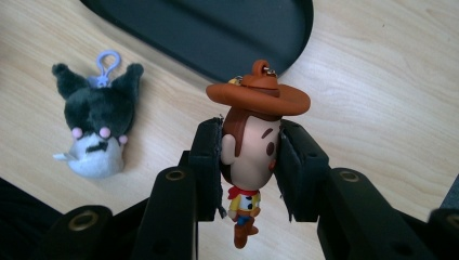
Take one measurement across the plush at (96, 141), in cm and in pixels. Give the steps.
Actual span ≈ 10.9 cm
Edges: (96, 177), (97, 81)
Span in the image = √((97 - 96)² + (177 - 81)²) = 96 px
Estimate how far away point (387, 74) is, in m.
0.275
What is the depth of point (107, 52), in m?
0.286
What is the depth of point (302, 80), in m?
0.279
